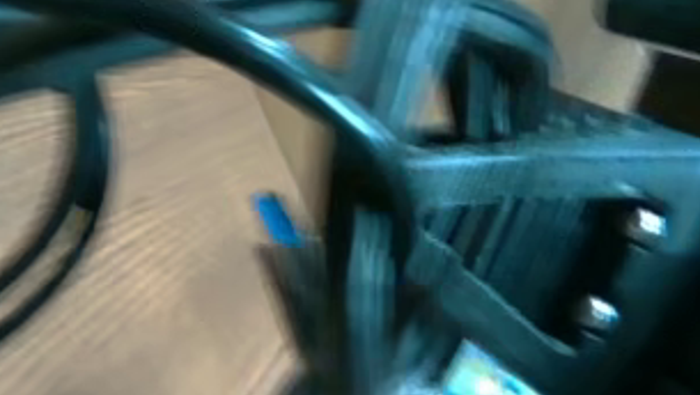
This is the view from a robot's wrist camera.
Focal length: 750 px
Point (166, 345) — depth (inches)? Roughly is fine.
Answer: Roughly 25 inches from the viewpoint.
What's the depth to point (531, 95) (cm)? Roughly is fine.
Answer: It's about 15 centimetres away.
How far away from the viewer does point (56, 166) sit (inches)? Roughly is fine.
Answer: About 23 inches.
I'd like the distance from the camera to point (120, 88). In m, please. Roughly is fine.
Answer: Close to 0.68 metres.
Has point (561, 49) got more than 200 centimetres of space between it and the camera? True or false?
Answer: False.
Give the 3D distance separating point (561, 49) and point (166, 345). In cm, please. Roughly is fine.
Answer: Roughly 52 centimetres in a straight line.
